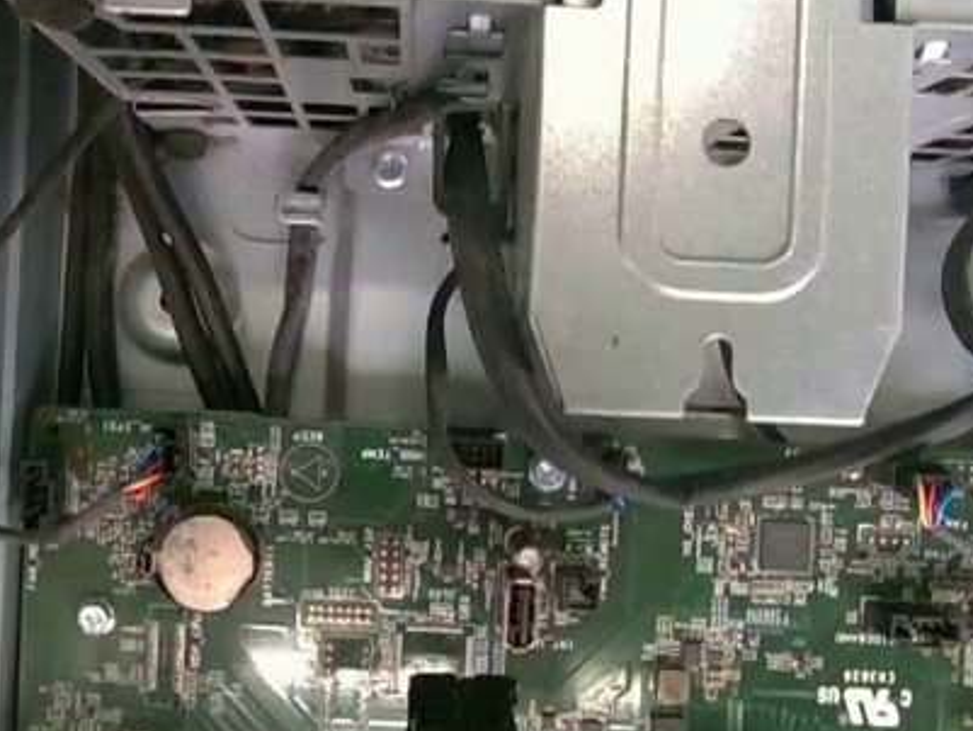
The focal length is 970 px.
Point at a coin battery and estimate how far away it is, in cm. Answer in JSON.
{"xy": [209, 554], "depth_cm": 19.8}
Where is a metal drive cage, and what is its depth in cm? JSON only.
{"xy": [736, 115], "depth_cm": 12.3}
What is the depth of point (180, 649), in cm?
20.5
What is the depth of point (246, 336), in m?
0.222
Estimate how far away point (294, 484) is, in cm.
20.5
